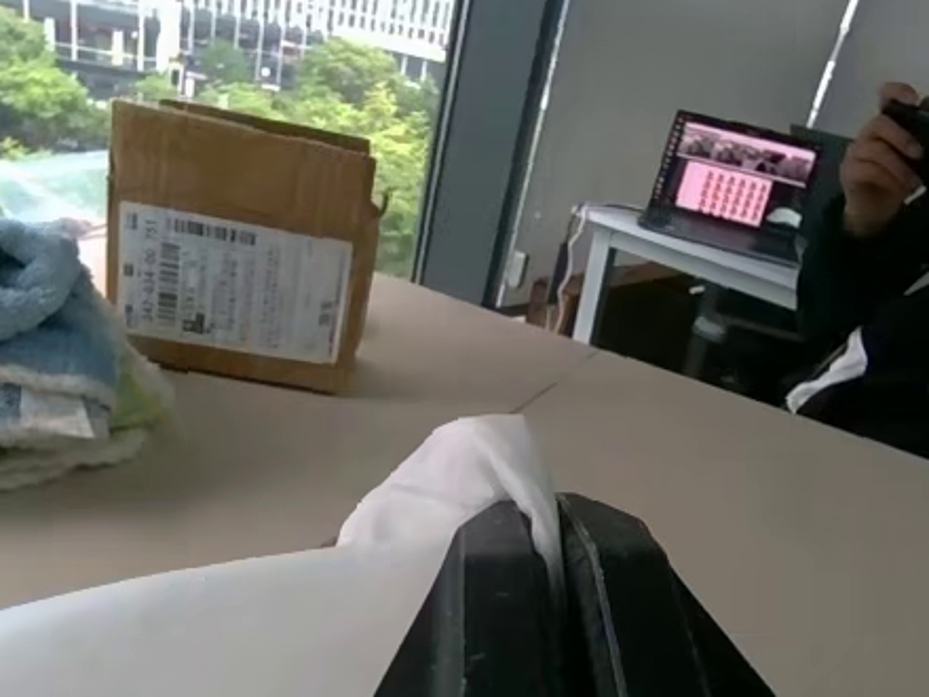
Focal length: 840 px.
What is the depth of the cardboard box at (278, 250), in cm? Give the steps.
Physical span ≈ 13.8 cm
Edges: (108, 224), (373, 266)
Span in pixels = sqrt((373 - 108)^2 + (266 - 224)^2) = 268 px
Depth = focal length * physical span / span in pixels = 840 * 13.8 / 268 = 43.3 cm
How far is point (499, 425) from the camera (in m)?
0.107
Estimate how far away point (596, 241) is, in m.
1.660
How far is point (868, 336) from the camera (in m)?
0.963
